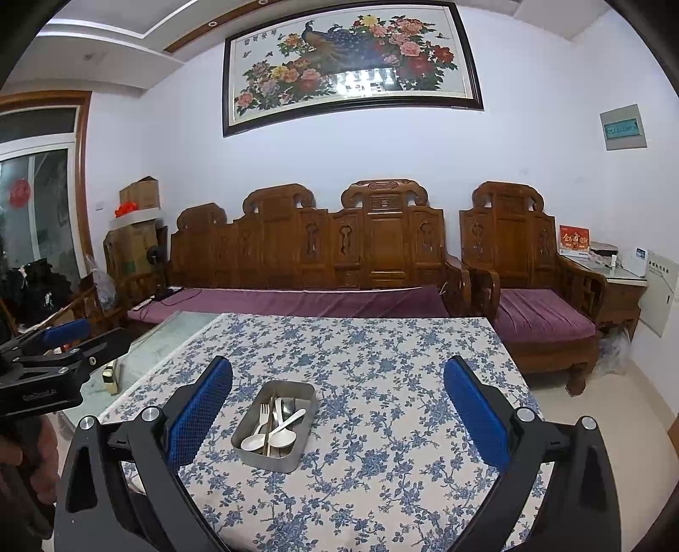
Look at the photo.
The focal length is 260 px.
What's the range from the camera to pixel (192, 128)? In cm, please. 163.2 cm
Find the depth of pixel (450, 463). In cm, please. 35.7 cm
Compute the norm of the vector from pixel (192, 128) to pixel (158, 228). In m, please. 0.960 m
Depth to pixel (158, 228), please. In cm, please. 197.4 cm
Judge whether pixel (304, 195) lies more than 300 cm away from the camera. Nope
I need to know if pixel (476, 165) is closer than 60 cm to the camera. Nope
